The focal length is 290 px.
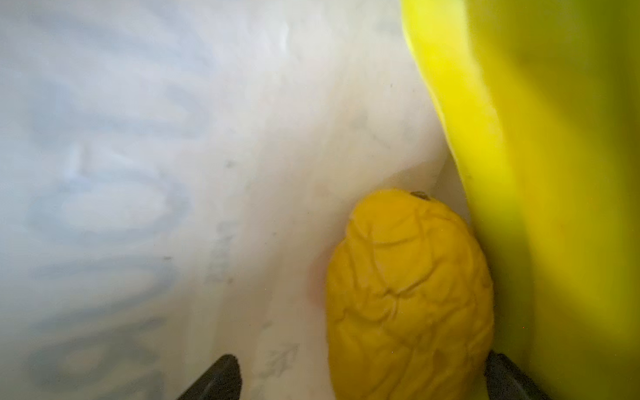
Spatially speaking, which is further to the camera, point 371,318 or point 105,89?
point 371,318

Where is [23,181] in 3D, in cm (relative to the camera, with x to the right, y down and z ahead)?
(-5.4, -0.3, 6.3)

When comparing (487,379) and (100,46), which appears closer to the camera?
(100,46)

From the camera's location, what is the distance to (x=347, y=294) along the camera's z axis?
9.1 cm

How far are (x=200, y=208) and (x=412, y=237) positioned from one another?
59 mm

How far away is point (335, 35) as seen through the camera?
76 millimetres

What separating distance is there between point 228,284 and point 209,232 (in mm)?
19

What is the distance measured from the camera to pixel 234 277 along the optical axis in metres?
0.096

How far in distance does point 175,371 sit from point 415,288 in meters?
0.077

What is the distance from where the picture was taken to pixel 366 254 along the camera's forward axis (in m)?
0.089

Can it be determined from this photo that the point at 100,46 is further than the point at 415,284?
No

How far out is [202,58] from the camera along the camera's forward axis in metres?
0.068

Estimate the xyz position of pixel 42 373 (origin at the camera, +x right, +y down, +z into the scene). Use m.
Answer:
(-0.064, 0.038, 0.078)

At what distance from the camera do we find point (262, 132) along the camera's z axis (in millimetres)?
81

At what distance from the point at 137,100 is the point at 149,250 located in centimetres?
3.4

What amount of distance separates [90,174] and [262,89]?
0.040 metres

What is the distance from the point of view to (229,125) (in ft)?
0.250

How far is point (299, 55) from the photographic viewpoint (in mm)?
75

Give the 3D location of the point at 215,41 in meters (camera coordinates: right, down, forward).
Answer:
(-0.022, -0.032, 0.067)

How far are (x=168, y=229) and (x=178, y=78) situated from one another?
0.035m

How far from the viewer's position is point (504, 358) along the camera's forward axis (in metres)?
0.080
